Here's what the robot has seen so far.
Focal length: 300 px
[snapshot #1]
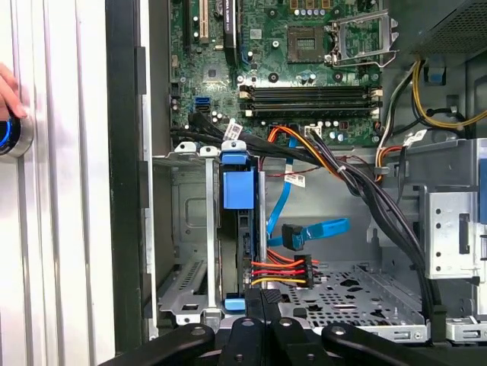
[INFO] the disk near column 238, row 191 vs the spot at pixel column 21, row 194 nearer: the disk near column 238, row 191
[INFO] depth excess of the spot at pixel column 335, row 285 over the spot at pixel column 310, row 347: 0.219 m
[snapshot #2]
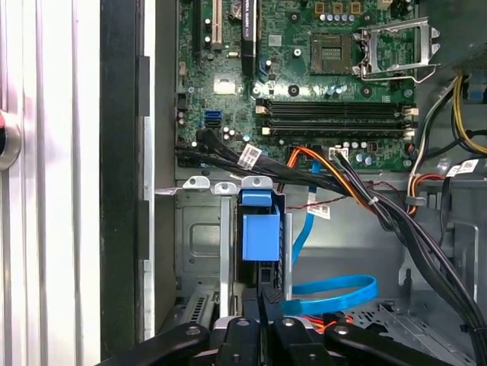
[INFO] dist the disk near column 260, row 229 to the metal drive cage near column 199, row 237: 0.169 m
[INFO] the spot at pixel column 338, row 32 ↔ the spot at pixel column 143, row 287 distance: 0.299 m
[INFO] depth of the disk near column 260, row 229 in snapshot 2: 0.171 m
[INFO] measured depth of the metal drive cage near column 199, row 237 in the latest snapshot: 0.328 m
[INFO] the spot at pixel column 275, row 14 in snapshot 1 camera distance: 0.349 m
